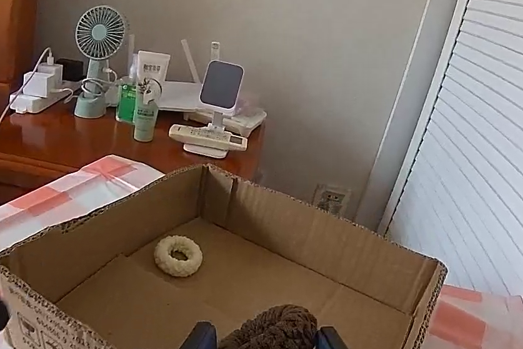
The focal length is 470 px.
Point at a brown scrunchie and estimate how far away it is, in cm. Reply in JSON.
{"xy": [270, 344], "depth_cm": 13.3}
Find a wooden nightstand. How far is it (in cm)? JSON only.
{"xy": [51, 144], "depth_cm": 70.4}
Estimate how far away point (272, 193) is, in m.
0.44
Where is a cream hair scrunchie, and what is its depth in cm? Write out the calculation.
Pixel: (180, 268)
Edges: (154, 256), (202, 256)
Apparent span = 202 - 154 = 48 px
Actual span ≈ 4.1 cm
Distance = focal length * actual span / apparent span = 470 * 4.1 / 48 = 40.1 cm
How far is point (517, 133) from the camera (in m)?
0.58
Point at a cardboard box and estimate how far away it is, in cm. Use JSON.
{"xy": [86, 294], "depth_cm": 34.4}
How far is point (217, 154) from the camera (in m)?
0.79
